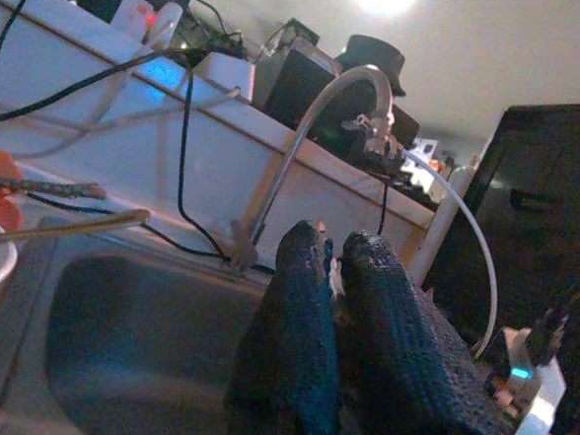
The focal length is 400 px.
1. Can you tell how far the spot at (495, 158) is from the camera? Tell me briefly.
63.9 cm.
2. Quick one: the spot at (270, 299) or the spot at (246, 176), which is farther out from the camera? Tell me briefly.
The spot at (246, 176) is deeper.
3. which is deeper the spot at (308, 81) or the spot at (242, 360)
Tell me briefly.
The spot at (308, 81) sits farther back.
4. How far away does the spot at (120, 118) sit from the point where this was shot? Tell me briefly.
Estimated at 53.0 cm.
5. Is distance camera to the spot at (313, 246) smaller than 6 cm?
no
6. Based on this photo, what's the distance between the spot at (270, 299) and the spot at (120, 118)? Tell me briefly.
It comes to 53.2 cm.
